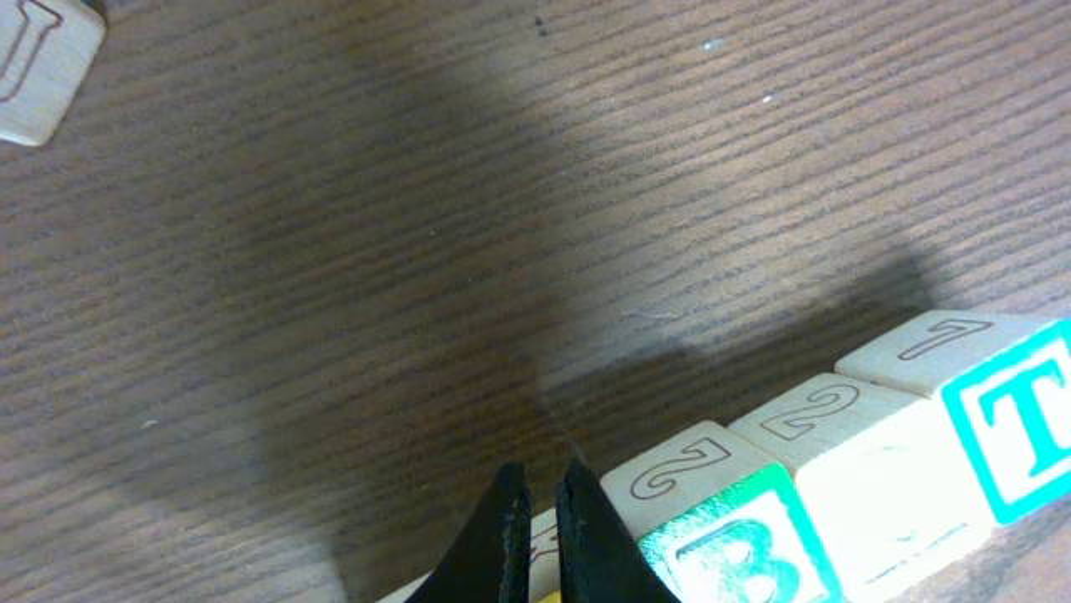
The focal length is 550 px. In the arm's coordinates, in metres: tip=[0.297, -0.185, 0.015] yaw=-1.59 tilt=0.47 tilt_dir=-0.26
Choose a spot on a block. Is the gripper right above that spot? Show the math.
Block: pixel (705, 499)
Going straight down, the gripper lands at: (522, 456)
Offset right in the image ≈ 0.029 m
Offset up in the image ≈ 0.000 m
Image right, in the arm's axes = (cos(yaw), sin(yaw)) = (cos(-1.59), sin(-1.59)) = (-0.019, -1.000)
Image up, in the arm's axes = (-sin(yaw), cos(yaw)) = (1.000, -0.019)
Move = offset right * image right + offset up * image up = 0.029 * (-0.019, -1.000) + 0.000 * (1.000, -0.019) = (-0.001, -0.029) m
Target = tip + move = (0.297, -0.185) + (-0.001, -0.029) = (0.296, -0.214) m
Length of the move = sqrt((-0.001)^2 + (-0.029)^2) = 0.029 m
Lined up (within 0.02 m)? 0.029 >= 0.02, so no
